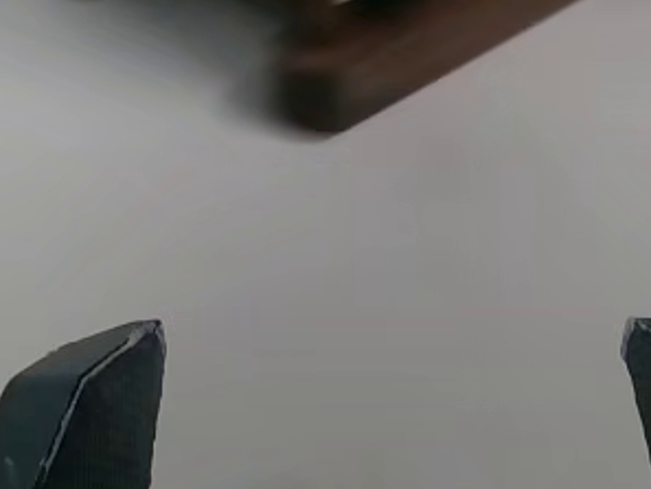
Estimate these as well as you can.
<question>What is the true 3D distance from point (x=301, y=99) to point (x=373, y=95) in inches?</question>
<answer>0.8 in.</answer>
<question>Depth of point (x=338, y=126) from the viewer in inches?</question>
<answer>8.5 in.</answer>
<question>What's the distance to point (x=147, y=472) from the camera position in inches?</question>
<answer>3.7 in.</answer>
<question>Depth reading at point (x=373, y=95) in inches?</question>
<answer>8.7 in.</answer>
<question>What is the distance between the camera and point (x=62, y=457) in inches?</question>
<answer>2.7 in.</answer>
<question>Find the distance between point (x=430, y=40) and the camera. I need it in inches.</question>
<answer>8.9 in.</answer>
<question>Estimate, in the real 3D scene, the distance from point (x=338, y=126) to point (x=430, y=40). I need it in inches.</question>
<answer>1.4 in.</answer>
